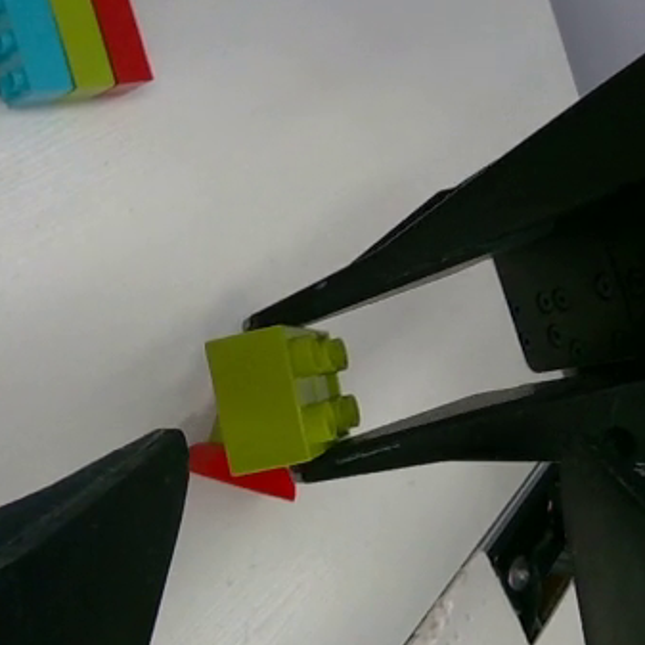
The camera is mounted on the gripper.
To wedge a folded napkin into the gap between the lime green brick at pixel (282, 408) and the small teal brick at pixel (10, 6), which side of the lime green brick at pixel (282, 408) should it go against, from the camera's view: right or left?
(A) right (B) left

B

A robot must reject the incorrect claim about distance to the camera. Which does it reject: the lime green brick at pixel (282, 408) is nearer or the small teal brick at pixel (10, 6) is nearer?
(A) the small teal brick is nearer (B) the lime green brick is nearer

A

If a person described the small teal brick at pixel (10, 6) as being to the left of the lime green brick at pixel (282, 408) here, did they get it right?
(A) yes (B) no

A

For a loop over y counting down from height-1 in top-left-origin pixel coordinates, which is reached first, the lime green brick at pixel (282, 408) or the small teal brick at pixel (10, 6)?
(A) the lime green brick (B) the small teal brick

A

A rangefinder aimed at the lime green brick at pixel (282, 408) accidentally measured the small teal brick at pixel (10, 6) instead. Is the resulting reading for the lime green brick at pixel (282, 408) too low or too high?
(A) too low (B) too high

B

